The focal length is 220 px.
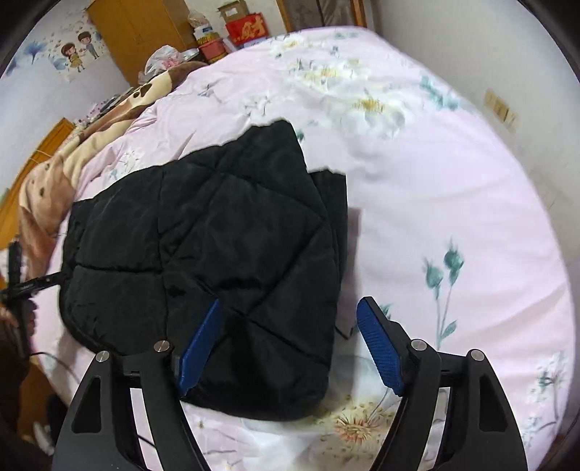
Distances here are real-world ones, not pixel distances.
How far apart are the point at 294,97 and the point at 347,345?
16.75 inches

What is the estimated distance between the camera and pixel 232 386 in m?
0.126

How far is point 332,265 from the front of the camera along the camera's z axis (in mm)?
155

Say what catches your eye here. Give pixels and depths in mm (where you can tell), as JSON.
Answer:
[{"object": "wooden wardrobe", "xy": [138, 32]}, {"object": "red box", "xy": [248, 26]}, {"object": "sheet", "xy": [453, 189], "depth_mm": 185}, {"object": "brown blanket", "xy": [54, 171]}]

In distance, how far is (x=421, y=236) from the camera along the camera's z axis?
187mm

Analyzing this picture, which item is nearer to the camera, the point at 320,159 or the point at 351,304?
the point at 351,304

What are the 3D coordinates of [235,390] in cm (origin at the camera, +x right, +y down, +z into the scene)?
(-3.6, 10.0, 12.5)

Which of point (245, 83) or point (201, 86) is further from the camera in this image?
point (201, 86)

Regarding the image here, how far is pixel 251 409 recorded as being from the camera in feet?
0.399

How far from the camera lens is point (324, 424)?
14.4cm

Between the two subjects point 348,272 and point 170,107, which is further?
point 170,107

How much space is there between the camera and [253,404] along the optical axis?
0.122 m

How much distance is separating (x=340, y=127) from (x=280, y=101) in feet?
0.597

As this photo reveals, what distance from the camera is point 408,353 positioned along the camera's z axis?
6.5 cm

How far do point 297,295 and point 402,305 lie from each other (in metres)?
0.099

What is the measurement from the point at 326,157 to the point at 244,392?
0.912ft

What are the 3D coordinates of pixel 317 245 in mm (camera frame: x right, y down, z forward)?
(21, 1, 162)

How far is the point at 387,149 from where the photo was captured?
0.238 meters
